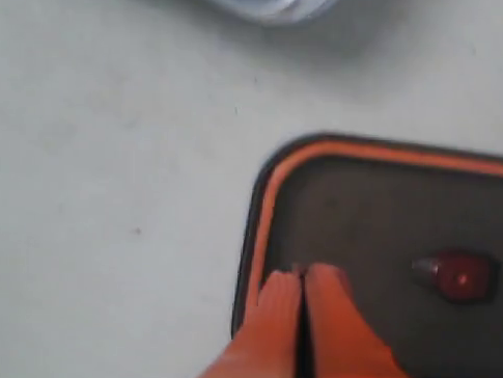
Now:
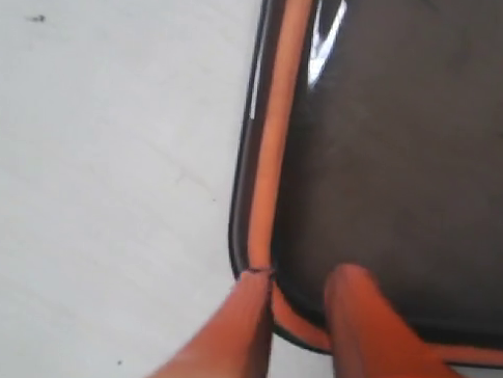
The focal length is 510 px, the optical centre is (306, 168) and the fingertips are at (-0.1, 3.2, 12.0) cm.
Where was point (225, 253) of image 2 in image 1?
[225, 324]
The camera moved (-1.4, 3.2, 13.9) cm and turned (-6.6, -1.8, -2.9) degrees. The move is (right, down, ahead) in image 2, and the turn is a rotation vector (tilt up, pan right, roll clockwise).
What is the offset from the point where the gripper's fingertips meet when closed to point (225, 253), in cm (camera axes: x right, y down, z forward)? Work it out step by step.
Match in image 1: (225, 324)
Lens distortion: too large to triangulate
Estimated depth: about 15.5 cm
Right of the camera = (x - centre x) * depth / focal length = (225 - 306) * 15.5 / 510 = -2.5 cm
Down from the camera = (y - centre y) * depth / focal length = (253 - 168) * 15.5 / 510 = 2.6 cm
From the fingertips = (right, down, depth) - fingertips = (-2.5, 2.6, 15.5) - (-0.1, 3.2, 12.0) = (-2.4, -0.6, 3.5) cm
Between the fingers? no
